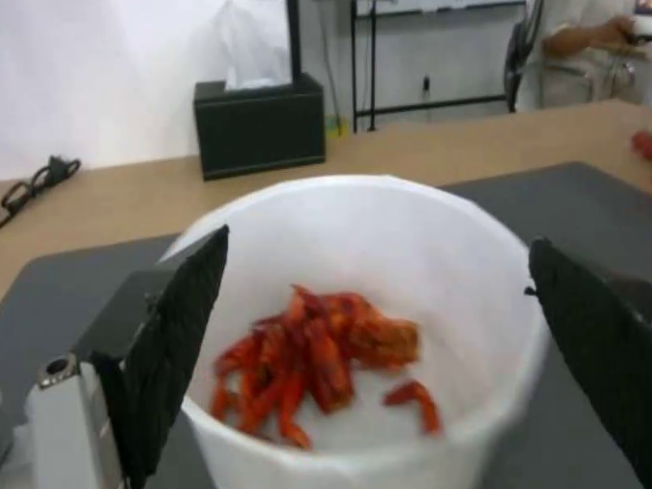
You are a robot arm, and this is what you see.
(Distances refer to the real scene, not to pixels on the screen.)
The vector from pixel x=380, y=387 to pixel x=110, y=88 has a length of 61.9 centimeters.
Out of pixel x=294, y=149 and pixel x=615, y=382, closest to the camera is pixel x=615, y=382.
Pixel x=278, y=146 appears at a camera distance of 64.3 centimeters.
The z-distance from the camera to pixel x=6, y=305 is 41.0 centimeters.
